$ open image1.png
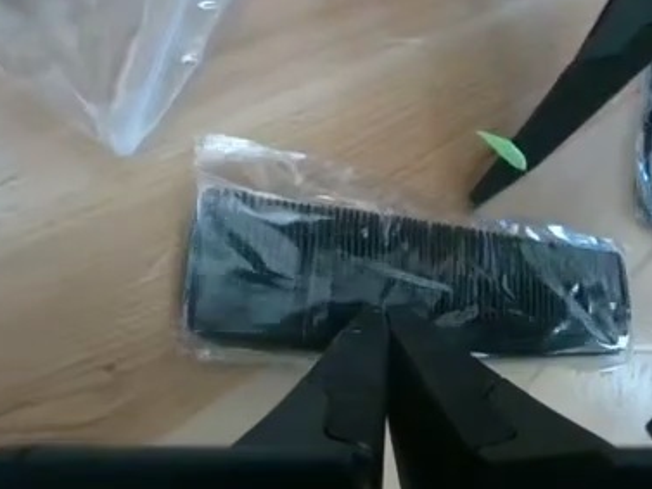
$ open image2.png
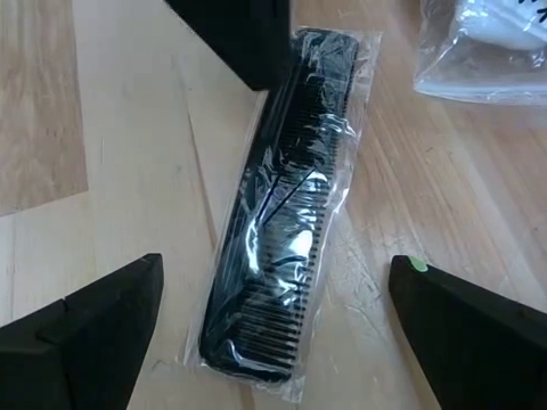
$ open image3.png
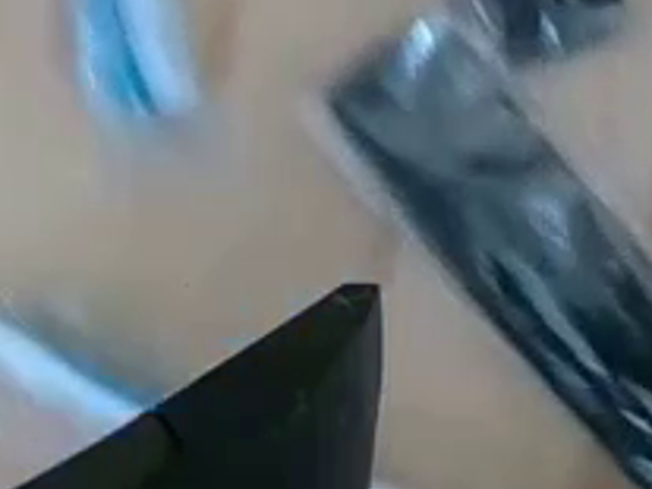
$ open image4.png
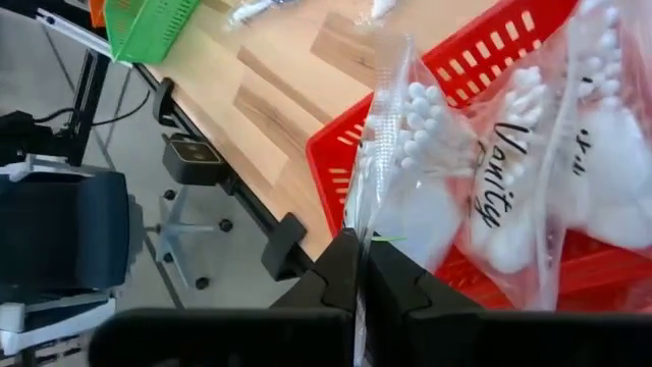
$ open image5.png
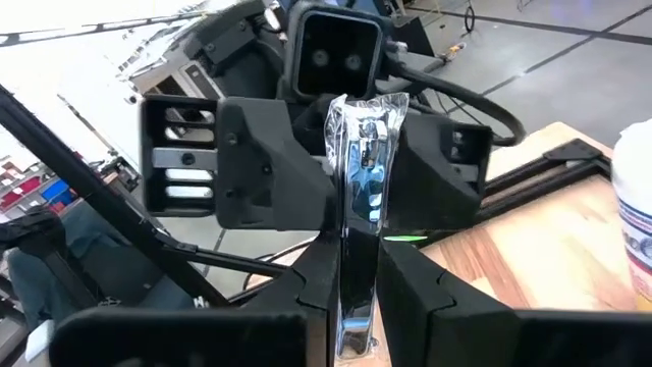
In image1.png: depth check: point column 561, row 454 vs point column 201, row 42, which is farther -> Point column 201, row 42
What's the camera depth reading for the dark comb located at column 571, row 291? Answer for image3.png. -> About 186 millimeters
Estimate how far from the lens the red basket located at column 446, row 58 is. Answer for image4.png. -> About 164 millimeters
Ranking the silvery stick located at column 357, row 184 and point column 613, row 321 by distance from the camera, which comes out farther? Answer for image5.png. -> The silvery stick located at column 357, row 184
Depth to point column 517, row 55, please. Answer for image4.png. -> About 164 millimeters
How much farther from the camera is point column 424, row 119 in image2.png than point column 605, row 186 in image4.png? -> 32 millimeters
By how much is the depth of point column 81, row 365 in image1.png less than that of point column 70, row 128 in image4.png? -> 559 millimeters
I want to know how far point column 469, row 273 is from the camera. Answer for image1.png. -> About 129 millimeters
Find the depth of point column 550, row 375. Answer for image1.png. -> About 146 millimeters
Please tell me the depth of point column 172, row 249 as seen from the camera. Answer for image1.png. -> About 100 millimeters
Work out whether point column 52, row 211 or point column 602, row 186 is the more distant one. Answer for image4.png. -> Point column 52, row 211
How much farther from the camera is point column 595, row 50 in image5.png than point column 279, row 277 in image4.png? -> 2068 millimeters
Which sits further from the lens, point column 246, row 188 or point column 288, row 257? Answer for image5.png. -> Point column 288, row 257
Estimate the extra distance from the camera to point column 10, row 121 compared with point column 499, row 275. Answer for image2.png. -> About 36 millimeters
